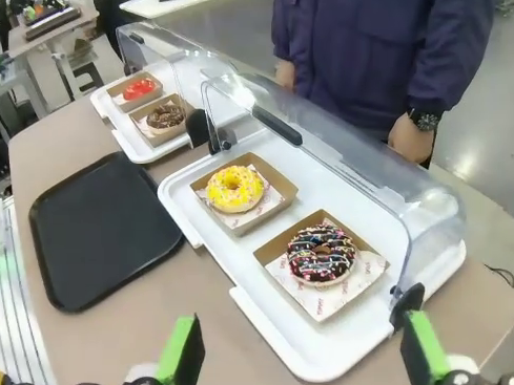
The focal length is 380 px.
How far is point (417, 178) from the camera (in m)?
0.391
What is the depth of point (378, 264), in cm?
49.7
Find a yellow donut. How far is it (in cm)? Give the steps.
Pixel: (234, 189)
Edge pixels: (206, 189), (263, 189)
Size in the image = 263 - 206 = 57 px
Physical size ≈ 9.4 cm
Depth = focal length · physical size / size in the image = 380 · 9.4 / 57 = 62.7 cm
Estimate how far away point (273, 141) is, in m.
0.741
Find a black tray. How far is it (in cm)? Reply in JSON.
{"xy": [103, 229], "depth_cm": 62.7}
